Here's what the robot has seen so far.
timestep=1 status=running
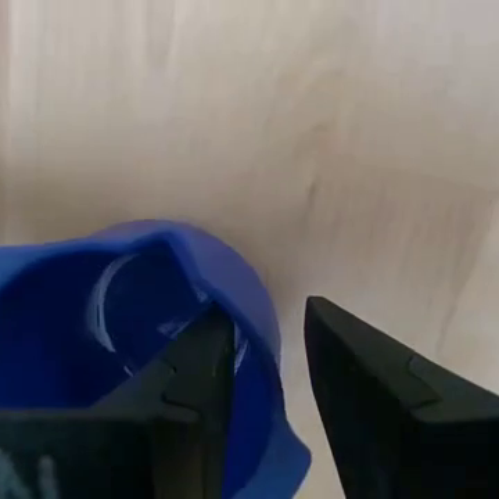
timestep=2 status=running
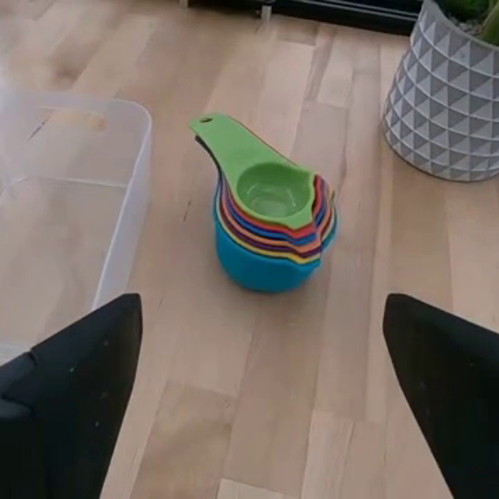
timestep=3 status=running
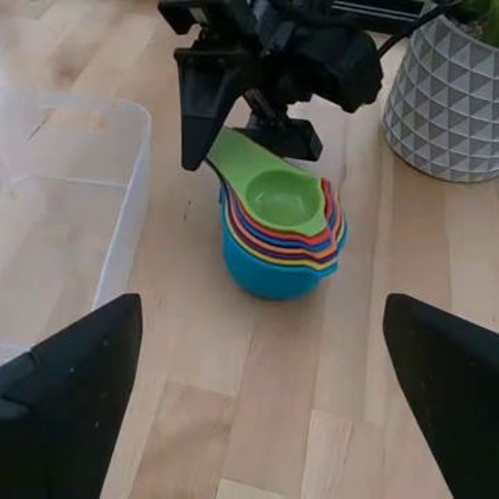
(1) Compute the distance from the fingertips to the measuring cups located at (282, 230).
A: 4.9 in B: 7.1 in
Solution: B
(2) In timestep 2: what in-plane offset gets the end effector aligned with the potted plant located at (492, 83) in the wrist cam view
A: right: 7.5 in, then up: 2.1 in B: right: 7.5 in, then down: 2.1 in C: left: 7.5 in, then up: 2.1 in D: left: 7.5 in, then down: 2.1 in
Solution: A
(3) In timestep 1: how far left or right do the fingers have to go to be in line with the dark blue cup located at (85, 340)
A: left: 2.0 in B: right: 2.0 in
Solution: A
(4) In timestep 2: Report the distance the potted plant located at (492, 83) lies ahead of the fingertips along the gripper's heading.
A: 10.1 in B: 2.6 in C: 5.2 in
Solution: A
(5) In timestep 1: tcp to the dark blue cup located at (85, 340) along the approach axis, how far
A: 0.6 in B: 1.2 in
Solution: A
